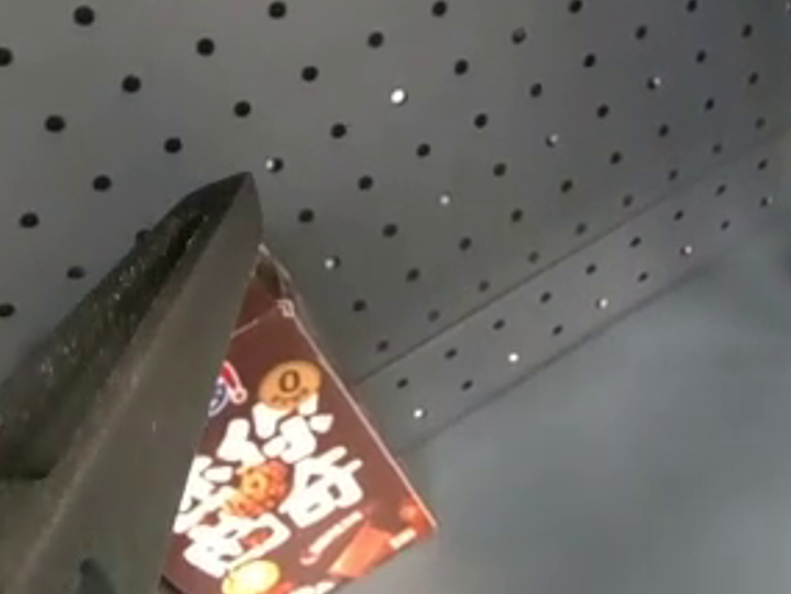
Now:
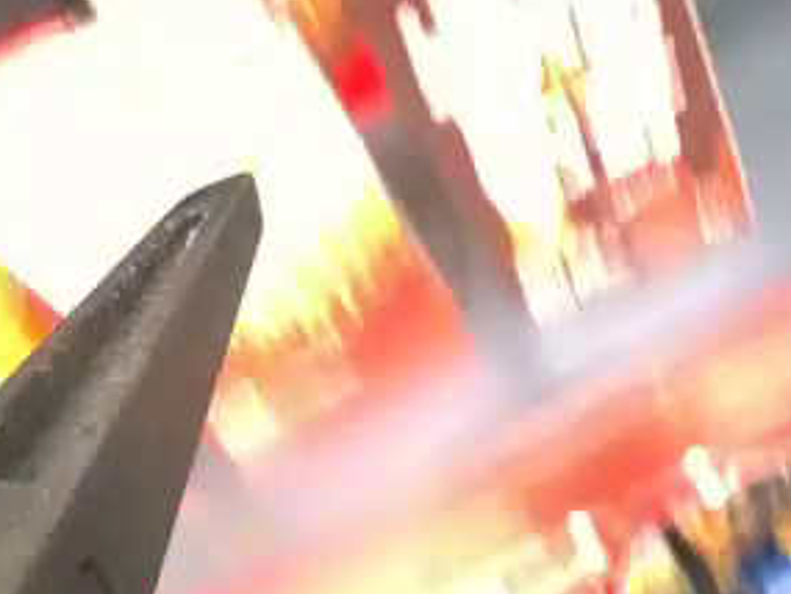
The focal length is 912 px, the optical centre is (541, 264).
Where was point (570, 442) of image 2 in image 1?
out of view
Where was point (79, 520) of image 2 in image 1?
on the gripper
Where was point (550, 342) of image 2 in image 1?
out of view
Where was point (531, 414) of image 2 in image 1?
out of view
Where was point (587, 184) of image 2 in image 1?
out of view
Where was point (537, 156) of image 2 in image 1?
out of view
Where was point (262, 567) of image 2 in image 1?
out of view
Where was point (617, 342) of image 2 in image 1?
out of view
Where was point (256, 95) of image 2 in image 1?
out of view
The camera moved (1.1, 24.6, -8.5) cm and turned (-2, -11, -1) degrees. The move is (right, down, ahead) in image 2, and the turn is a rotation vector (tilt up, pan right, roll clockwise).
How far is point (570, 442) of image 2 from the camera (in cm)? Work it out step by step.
Match in image 1: out of view, so can't triangulate
Depth ≈ 27.6 cm
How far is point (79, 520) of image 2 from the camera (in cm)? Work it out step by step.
Match in image 1: it moves with the camera, so can't triangulate
Depth ≈ 7.2 cm
